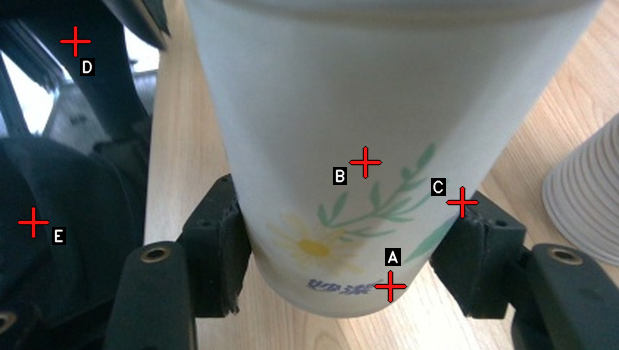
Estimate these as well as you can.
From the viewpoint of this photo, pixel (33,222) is 24 cm away.
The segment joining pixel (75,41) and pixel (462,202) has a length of 45 cm.
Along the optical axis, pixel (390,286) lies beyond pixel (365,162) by 3 cm.
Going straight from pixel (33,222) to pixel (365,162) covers 29 cm.
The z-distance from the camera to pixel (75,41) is 36 cm.
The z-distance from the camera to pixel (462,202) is 6 cm.
